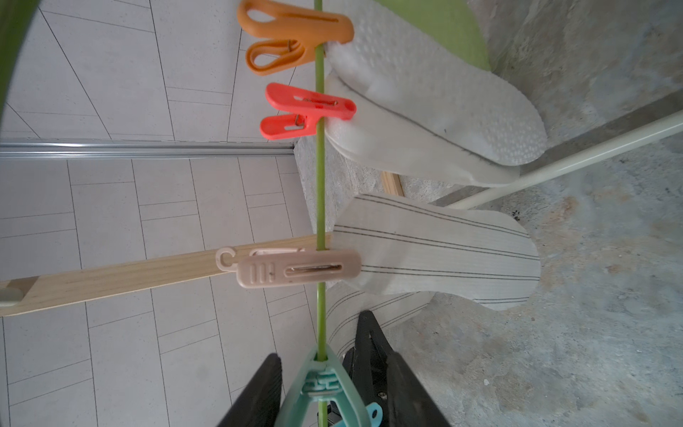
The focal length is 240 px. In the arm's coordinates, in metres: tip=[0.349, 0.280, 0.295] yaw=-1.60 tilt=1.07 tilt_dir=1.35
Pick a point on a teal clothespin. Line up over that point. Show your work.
Teal clothespin: pixel (326, 380)
Where the gripper would land: (591, 241)
Gap right in the image ≈ -0.002 m
Gap up in the image ≈ -0.010 m
Image right, in the arm's axes = (cos(yaw), sin(yaw)) = (cos(-1.60), sin(-1.60)) = (-0.029, -1.000)
Image up, in the arm's axes = (-sin(yaw), cos(yaw)) = (1.000, -0.029)
Move = gap right × image right + gap up × image up = -0.002 × (-0.029, -1.000) + (-0.010) × (1.000, -0.029) = (-0.010, 0.002) m
New position = tip + move = (0.349, 0.280) + (-0.010, 0.002) = (0.339, 0.282) m
Length of the move = √((-0.010)² + 0.002²) = 0.010 m
Already lined up (within 0.02 m)? 0.010 < 0.02, so yes
